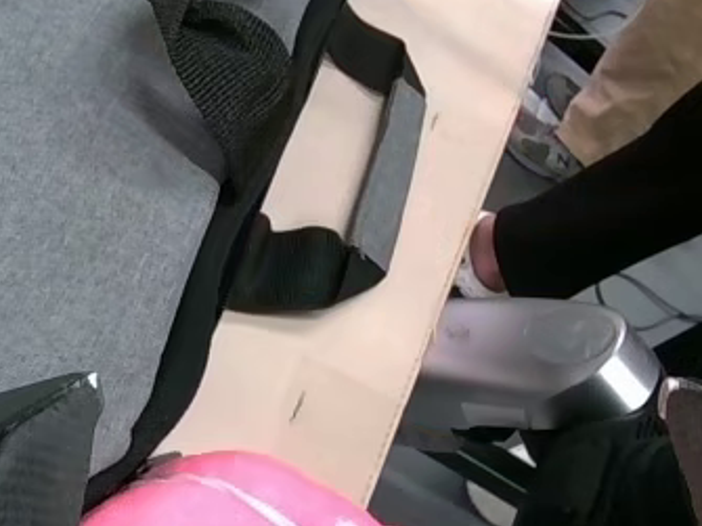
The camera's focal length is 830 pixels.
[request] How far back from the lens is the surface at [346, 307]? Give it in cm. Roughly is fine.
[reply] about 28 cm
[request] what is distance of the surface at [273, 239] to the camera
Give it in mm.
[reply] about 275 mm
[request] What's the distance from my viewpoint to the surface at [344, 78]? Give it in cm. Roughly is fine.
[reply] about 34 cm
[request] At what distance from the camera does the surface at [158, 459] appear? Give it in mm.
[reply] about 213 mm
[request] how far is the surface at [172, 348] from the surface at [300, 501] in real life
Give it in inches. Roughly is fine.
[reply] about 2 in
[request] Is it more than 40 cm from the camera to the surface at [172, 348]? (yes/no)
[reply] no
